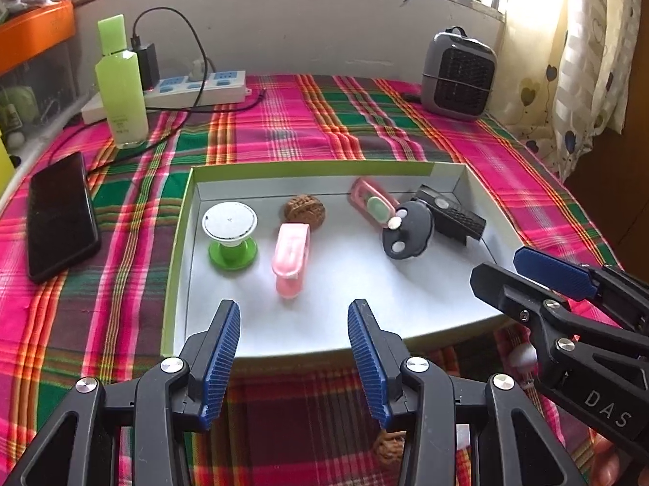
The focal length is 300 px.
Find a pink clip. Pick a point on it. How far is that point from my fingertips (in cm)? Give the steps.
Where the fingertips would meet: at (292, 309), depth ≈ 13.1 cm
Pink clip: at (289, 264), depth ≈ 17.2 cm
Forward = object depth - fingertip depth = 17.2 - 13.1 = 4.1 cm
Right of the fingertips ≈ -0.2 cm
Down from the fingertips ≈ -1.6 cm
Total distance = √(forward² + right² + down²) = √(4.1² + (-0.2)² + (-1.6)²) = 4.4 cm
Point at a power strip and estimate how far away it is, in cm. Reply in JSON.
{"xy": [224, 88], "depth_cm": 36.0}
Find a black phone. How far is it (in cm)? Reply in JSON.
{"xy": [62, 233], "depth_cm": 19.7}
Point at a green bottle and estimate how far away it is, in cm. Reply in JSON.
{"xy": [119, 79], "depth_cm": 24.2}
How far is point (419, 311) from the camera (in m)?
0.18
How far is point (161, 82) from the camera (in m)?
0.38
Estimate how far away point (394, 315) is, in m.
0.18
